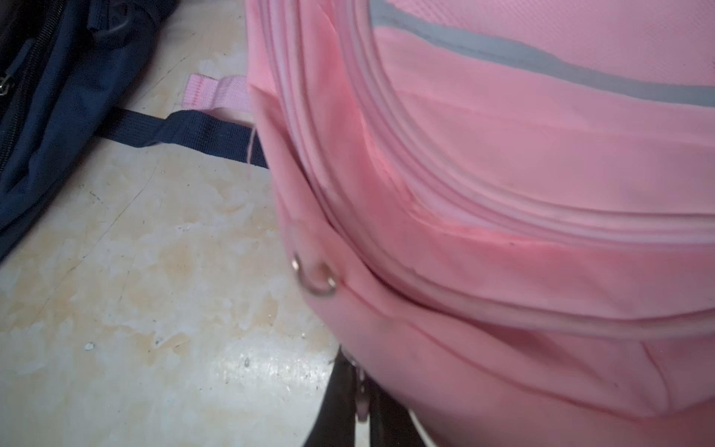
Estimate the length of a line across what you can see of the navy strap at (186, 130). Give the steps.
Actual size ≈ 2.4 cm
Edge pixels: (184, 146), (190, 110)
Size in the image = √((190 - 184)² + (146 - 110)²) = 36 px
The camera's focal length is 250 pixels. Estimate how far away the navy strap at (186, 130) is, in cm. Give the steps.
Distance from the camera = focal length · actual size / size in the image = 250 · 2.4 / 36 = 16.7 cm
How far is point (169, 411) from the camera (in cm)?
16.4
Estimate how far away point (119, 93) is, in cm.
17.9
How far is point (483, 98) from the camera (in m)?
0.098
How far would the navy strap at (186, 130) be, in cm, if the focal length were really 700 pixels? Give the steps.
Distance from the camera = focal length · actual size / size in the image = 700 · 2.4 / 36 = 46.7 cm
